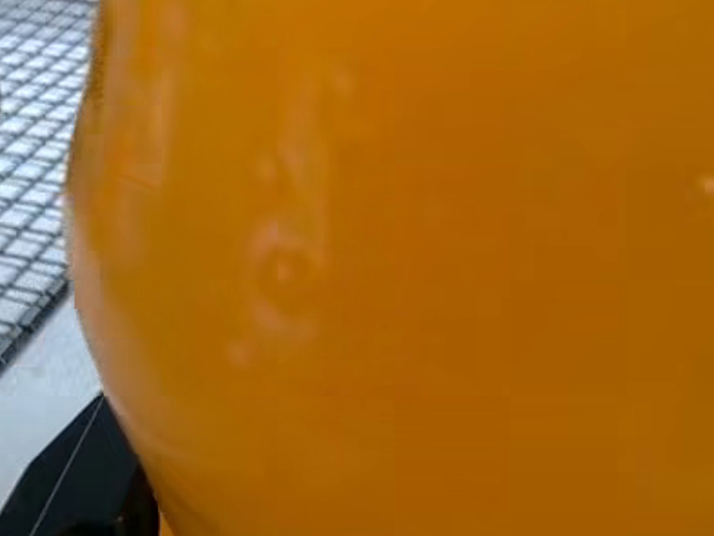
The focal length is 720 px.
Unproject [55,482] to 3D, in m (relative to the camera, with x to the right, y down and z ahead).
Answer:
(-0.028, 0.020, 0.067)

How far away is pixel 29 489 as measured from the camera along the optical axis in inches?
2.63

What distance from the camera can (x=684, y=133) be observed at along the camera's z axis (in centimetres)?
4.2

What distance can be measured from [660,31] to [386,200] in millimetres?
19

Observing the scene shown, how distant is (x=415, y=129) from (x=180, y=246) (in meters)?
0.018

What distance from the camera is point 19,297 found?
21.2cm

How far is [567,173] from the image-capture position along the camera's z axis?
0.042 meters

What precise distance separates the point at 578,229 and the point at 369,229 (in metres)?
0.013

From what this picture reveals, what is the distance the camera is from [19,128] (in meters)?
0.282

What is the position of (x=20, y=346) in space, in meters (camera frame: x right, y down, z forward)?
(-0.090, 0.021, 0.197)

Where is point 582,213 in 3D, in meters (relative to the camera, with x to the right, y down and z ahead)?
(0.014, -0.003, 0.043)

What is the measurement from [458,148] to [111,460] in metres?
0.046

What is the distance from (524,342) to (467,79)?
0.65 inches

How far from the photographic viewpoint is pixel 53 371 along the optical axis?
0.191 meters

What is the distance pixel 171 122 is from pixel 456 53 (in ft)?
0.067

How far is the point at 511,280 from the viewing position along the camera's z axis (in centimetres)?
4.4

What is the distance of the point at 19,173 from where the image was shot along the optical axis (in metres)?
0.259

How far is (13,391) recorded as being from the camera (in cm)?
18.6
